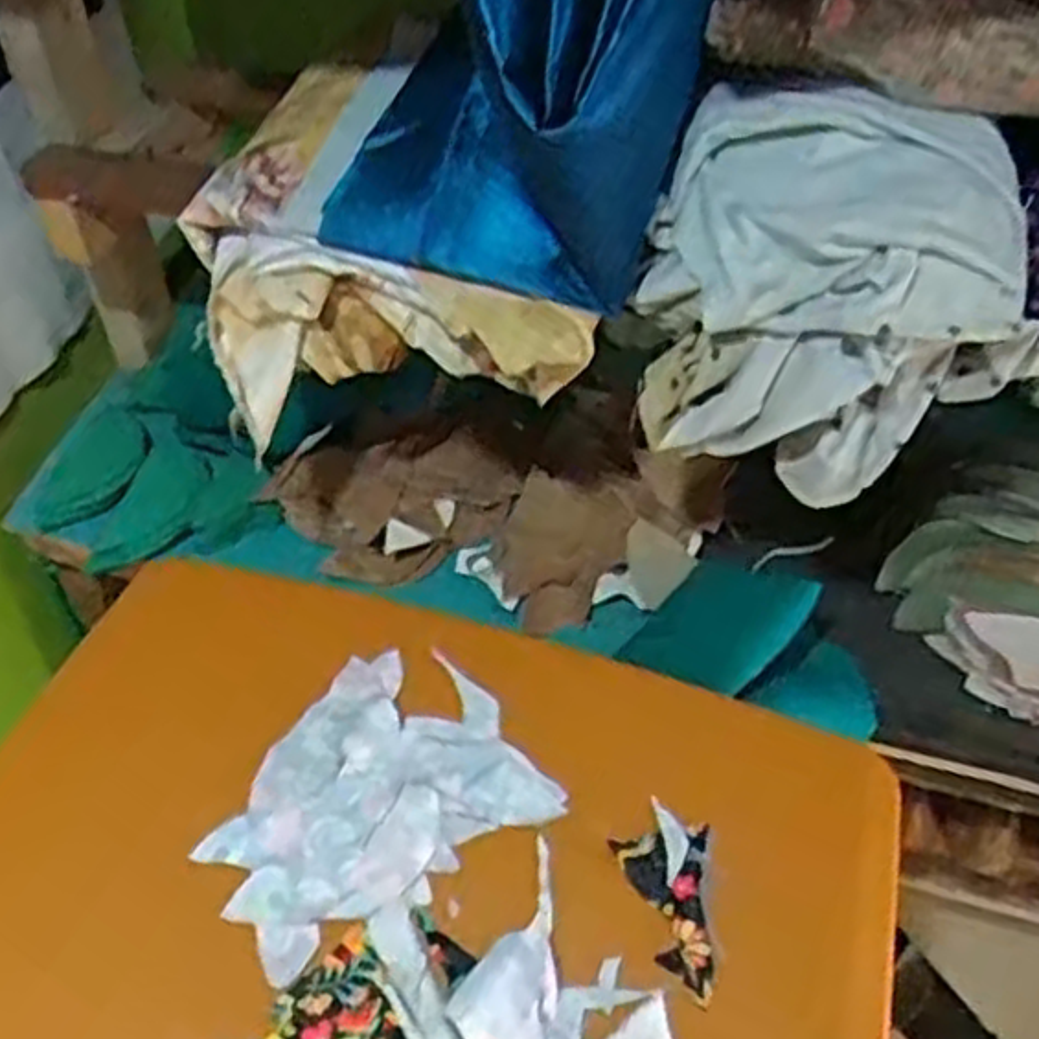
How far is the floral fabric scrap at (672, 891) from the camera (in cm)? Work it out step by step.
Edges: (652, 799), (705, 1004)
Actual size ≈ 10.4 cm
Size in the image = sqrt((705 - 652)^2 + (1004 - 799)^2) = 212 px
Focal length ≈ 1150 px
Depth = focal length * actual size / size in the image = 1150 * 10.4 / 212 = 56.4 cm
